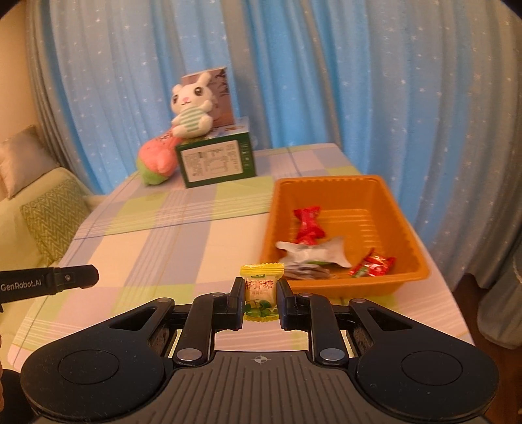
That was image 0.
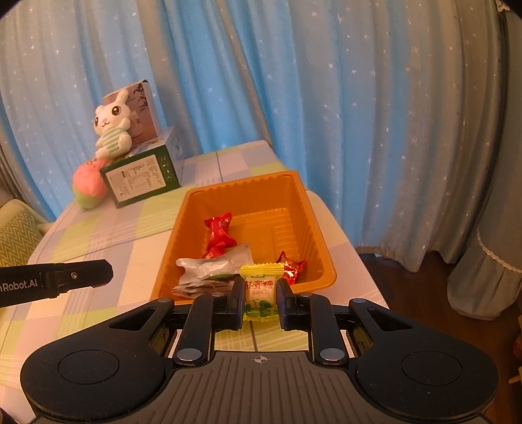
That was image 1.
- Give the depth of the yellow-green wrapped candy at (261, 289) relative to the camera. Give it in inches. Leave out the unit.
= 5.3
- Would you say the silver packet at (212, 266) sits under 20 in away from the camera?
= Yes.
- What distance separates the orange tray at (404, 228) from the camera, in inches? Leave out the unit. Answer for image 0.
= 12.2
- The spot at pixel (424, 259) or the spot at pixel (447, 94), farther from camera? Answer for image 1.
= spot at pixel (424, 259)
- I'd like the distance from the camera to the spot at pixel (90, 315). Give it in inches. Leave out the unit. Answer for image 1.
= 13.0
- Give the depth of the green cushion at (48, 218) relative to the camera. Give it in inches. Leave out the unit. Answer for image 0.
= 37.4
